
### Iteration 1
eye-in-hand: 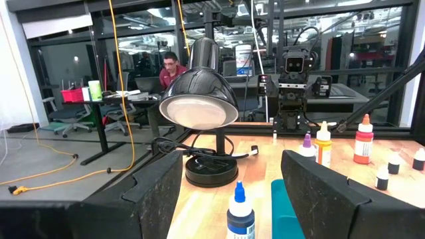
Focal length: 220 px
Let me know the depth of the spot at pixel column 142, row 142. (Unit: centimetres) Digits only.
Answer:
320
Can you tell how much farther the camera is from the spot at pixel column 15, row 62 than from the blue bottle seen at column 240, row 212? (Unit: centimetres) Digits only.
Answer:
330
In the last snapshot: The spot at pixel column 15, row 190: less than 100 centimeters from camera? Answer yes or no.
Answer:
No.

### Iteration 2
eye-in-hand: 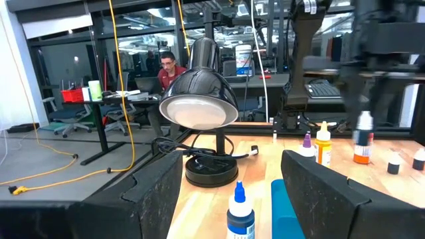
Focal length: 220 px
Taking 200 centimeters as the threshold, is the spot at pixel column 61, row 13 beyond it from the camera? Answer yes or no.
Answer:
Yes.
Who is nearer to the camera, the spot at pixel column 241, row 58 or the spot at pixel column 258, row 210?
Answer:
spot at pixel column 258, row 210
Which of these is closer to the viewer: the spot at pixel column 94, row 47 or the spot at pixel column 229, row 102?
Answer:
spot at pixel column 229, row 102

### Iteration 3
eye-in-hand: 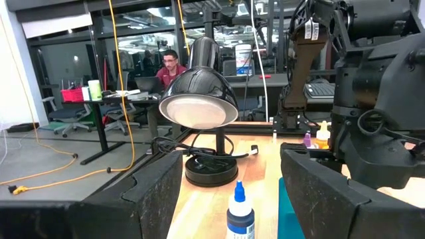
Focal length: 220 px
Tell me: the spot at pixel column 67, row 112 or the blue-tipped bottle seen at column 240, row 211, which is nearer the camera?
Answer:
blue-tipped bottle seen at column 240, row 211
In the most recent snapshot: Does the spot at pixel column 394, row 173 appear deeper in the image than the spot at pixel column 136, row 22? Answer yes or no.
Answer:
No.
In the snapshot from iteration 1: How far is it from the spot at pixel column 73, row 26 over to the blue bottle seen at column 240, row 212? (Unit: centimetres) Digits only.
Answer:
447
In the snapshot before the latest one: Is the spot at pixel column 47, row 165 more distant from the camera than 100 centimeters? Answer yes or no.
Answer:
Yes.
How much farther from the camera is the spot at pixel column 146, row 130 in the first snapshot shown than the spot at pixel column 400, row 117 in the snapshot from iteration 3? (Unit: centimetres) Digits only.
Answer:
365
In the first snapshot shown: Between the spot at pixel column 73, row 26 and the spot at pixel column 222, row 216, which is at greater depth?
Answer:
spot at pixel column 73, row 26
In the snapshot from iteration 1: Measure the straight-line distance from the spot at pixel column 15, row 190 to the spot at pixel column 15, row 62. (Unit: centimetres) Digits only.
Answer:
260
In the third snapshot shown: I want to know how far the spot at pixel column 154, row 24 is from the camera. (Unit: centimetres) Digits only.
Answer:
361
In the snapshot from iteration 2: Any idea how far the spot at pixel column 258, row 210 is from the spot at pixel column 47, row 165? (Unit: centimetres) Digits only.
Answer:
311
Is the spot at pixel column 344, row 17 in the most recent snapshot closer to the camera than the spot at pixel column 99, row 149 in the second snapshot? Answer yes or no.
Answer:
Yes.
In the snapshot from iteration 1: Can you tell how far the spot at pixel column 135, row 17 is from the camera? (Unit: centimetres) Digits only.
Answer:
361
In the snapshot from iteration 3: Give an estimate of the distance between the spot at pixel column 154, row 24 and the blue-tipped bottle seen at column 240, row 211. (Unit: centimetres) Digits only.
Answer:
392
